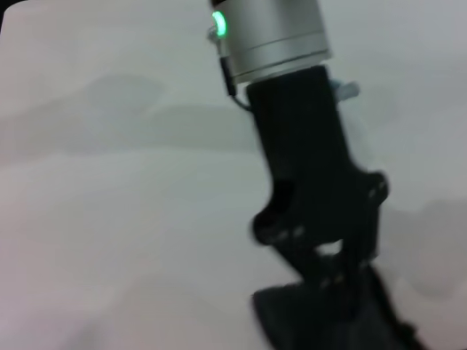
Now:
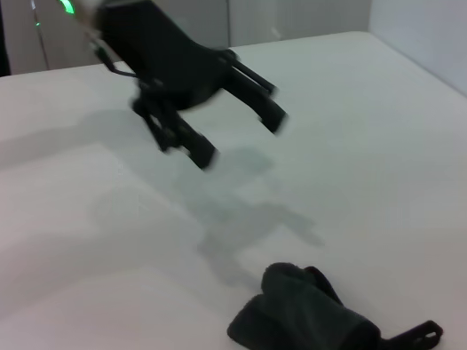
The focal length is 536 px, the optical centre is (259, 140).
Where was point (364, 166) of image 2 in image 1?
[410, 104]
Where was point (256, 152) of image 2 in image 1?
hidden
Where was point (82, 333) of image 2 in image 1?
[102, 281]
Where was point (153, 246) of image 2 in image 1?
[177, 189]
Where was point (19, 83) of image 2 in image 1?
[42, 7]
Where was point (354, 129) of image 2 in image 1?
[401, 61]
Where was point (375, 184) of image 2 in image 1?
[421, 124]
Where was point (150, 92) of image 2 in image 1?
moved
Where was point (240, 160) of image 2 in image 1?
hidden
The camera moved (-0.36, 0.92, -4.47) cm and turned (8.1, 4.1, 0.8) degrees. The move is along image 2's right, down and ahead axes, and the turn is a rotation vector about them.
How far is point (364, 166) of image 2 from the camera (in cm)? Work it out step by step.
In image 1: (410, 104)
Lens distortion: small
Corrected for the turn = (410, 104) rotated by (-8.1, -4.1, -0.8) degrees = (369, 178)
Shift in y = 178 - 166 = 12 px
Pixels from centre = 178 - 140 = 38 px
Depth = (focal length * move down - pixels from centre * move ahead) / shift = (536 * 0.92 - 38 * (-4.47)) / 12 = (493.12 - (-169.86)) / 12 = 662.98 / 12 = 55.2 cm
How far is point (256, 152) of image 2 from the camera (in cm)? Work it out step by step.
In image 1: hidden, so can't triangulate
Estimated depth: about 57.9 cm
